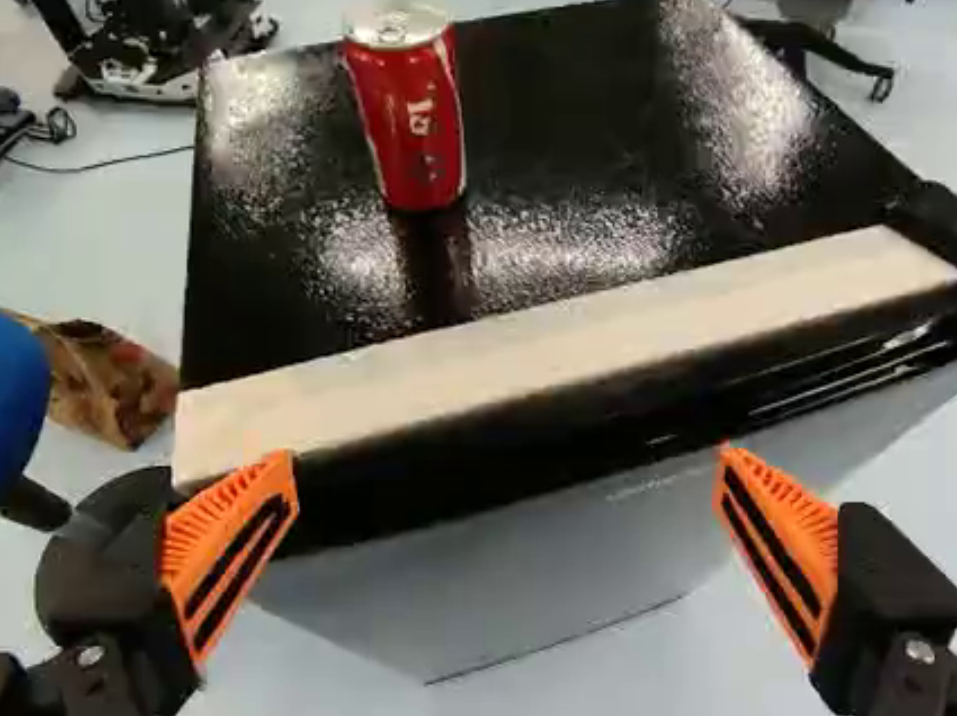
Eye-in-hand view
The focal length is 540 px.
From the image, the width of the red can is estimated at 5.6 centimetres.
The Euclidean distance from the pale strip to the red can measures 15.0 centimetres.
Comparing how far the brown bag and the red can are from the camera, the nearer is the red can.
